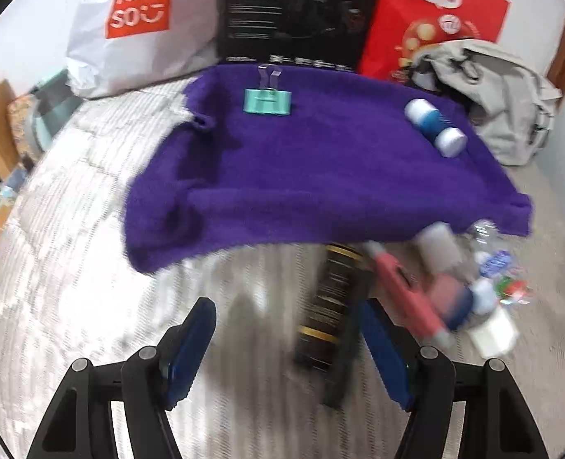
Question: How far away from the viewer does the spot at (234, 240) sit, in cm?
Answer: 15.7 centimeters

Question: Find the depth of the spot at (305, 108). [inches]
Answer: 10.0 inches

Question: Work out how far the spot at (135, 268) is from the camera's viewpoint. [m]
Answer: 0.135 meters

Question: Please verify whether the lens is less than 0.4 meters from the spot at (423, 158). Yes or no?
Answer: yes

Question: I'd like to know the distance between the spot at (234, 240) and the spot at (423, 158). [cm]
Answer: 21.2 centimeters

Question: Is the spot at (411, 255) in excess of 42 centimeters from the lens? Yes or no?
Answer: no

